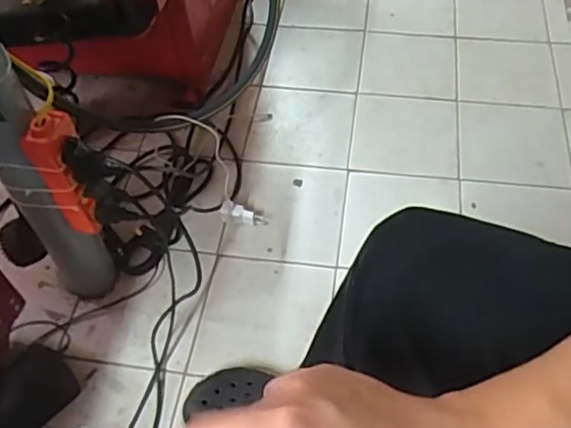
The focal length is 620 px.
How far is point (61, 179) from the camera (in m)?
0.75
